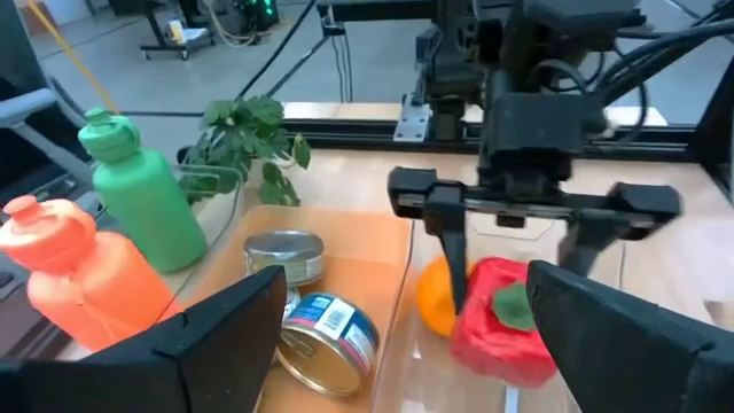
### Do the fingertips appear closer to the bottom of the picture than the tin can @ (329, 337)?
no

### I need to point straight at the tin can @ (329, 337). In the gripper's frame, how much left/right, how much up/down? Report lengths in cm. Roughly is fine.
left 4 cm; down 13 cm

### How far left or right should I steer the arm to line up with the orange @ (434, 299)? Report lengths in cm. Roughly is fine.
right 4 cm

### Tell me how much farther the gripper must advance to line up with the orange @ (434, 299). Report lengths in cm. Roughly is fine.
approximately 17 cm

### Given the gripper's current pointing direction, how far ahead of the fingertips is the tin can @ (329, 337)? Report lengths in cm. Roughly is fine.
approximately 13 cm

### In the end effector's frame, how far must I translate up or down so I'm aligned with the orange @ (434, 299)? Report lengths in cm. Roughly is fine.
down 12 cm

